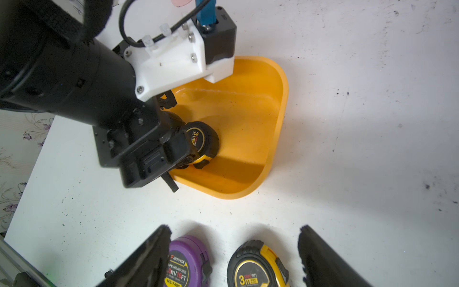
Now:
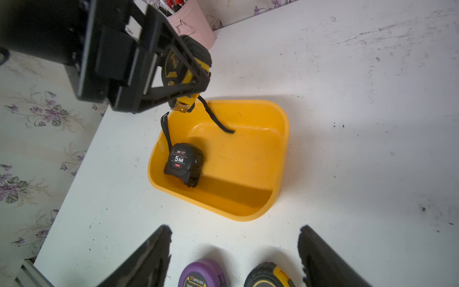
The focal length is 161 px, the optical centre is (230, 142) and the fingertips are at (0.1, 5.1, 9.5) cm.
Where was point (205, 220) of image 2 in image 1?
[188, 195]
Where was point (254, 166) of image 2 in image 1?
[244, 137]
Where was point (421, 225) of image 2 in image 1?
[423, 203]
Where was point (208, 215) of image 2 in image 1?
[191, 191]
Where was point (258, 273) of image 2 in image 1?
[243, 252]
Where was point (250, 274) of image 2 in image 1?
[235, 253]
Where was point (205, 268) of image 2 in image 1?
[186, 246]
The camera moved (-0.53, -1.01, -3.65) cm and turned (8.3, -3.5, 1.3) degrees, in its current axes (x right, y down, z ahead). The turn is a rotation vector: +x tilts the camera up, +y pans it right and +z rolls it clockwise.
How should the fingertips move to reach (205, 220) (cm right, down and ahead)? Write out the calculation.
In image 1: (188, 195)
Lens distortion: small
With the camera's turn undone = (188, 195) rotated by (-8.3, 3.5, -1.3) degrees = (198, 222)
Disparity in x = 198 - 205 = -7 px, too small to triangulate
Estimated depth: about 28.3 cm
Right of the camera: about -4.5 cm
Down from the camera: about 12.7 cm
From the fingertips = (right, down, depth) - fingertips = (-4.5, 12.7, 28.3) - (0.1, 5.1, 9.5) = (-4.6, 7.6, 18.8) cm
Between the fingers? no
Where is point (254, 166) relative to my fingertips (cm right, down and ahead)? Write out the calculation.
In image 1: (244, 137)
Lens distortion: small
With the camera's turn undone = (244, 137) rotated by (-8.3, 3.5, -1.3) degrees = (254, 160)
Disparity in y = 160 - 166 = -6 px, too small to triangulate
Estimated depth: about 27.9 cm
Right of the camera: about 4.1 cm
Down from the camera: about 3.8 cm
From the fingertips = (right, down, depth) - fingertips = (4.1, 3.8, 27.9) - (0.1, 5.1, 9.5) = (4.0, -1.3, 18.4) cm
Between the fingers? no
